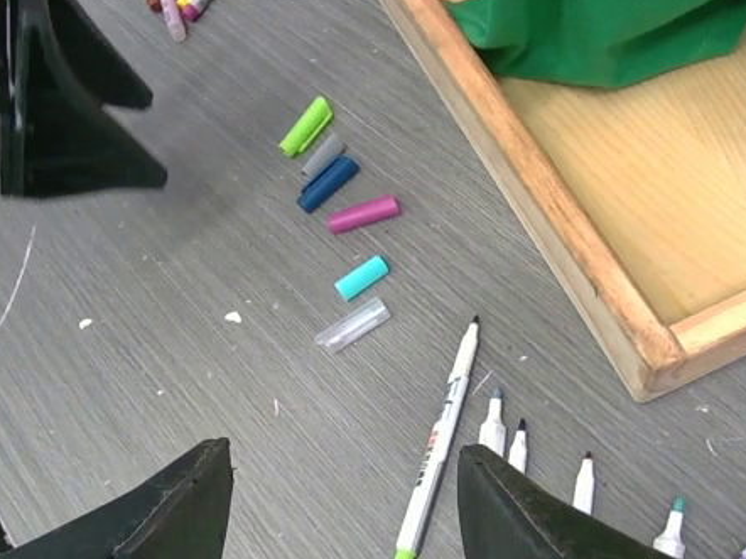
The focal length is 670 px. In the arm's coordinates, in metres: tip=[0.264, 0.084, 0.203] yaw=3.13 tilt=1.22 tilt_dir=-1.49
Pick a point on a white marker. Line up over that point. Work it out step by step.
White marker: pixel (584, 483)
Going straight down, the gripper lands at: (443, 540)
Gap right in the image ≈ 0.068 m
Gap up in the image ≈ 0.024 m
Image right, in the arm's axes = (cos(yaw), sin(yaw)) = (cos(3.13), sin(3.13)) = (-1.000, 0.012)
Image up, in the arm's axes = (-sin(yaw), cos(yaw)) = (-0.012, -1.000)
Move = gap right × image right + gap up × image up = 0.068 × (-1.000, 0.012) + 0.024 × (-0.012, -1.000) = (-0.068, -0.023) m
Target = tip + move = (0.264, 0.084) + (-0.068, -0.023) = (0.196, 0.061) m
Distance to move = √((-0.068)² + (-0.023)²) = 0.072 m
Lined up before the move (within 0.02 m)? 0.072 ≥ 0.02, so no
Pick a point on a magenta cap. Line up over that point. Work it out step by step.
Magenta cap: pixel (382, 208)
Going straight down, the gripper lands at: (443, 540)
Gap right in the image ≈ -0.025 m
Gap up in the image ≈ 0.185 m
Image right, in the arm's axes = (cos(yaw), sin(yaw)) = (cos(3.13), sin(3.13)) = (-1.000, 0.012)
Image up, in the arm's axes = (-sin(yaw), cos(yaw)) = (-0.012, -1.000)
Move = gap right × image right + gap up × image up = -0.025 × (-1.000, 0.012) + 0.185 × (-0.012, -1.000) = (0.023, -0.185) m
Target = tip + move = (0.264, 0.084) + (0.023, -0.185) = (0.287, -0.101) m
Distance to move = √(0.023² + (-0.185)²) = 0.186 m
Lined up before the move (within 0.02 m)? 0.186 ≥ 0.02, so no
